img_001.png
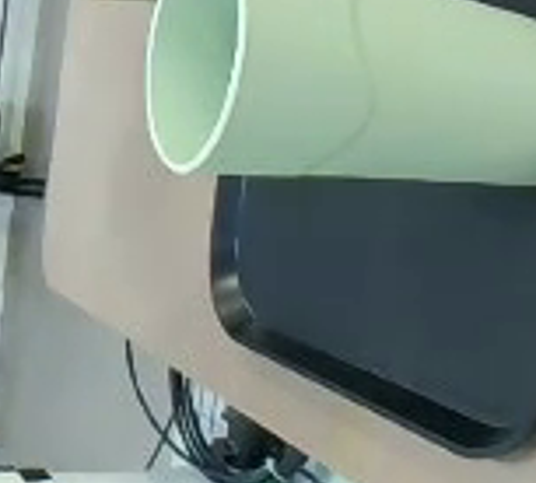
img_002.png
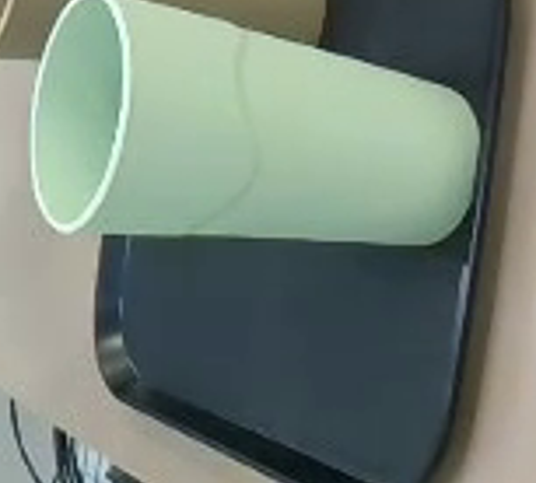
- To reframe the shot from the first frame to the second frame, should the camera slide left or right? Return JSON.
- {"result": "right"}
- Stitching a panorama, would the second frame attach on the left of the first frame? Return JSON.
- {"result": "no"}
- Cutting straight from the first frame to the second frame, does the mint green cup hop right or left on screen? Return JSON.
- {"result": "left"}
